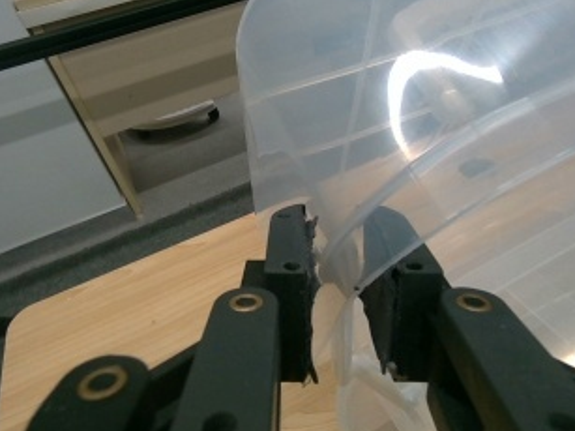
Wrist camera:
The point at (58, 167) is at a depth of 126 centimetres.
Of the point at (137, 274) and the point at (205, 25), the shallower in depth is the point at (137, 274).
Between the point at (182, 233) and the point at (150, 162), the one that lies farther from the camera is the point at (150, 162).
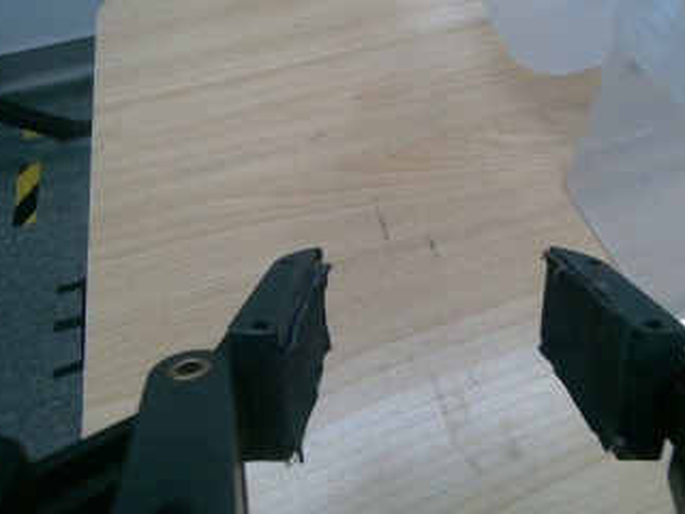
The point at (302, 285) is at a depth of 9 centimetres.
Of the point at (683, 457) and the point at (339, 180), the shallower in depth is the point at (683, 457).
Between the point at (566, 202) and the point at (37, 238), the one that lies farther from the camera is the point at (37, 238).
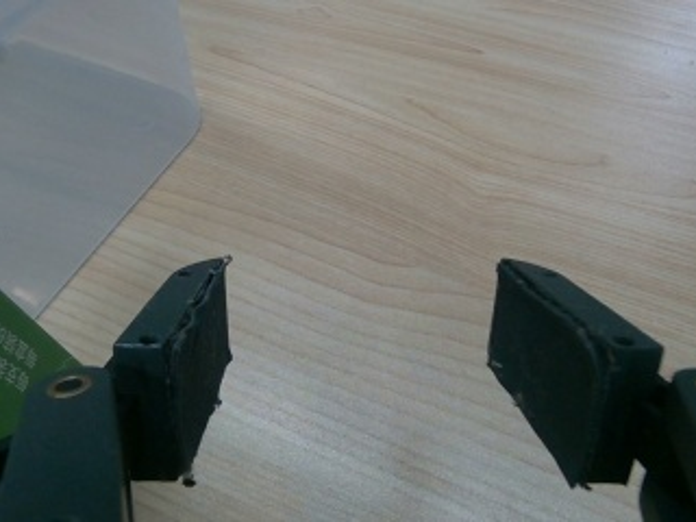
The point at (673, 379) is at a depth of 7 centimetres.
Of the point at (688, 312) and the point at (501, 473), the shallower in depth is the point at (501, 473).
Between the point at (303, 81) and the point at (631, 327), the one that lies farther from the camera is the point at (303, 81).
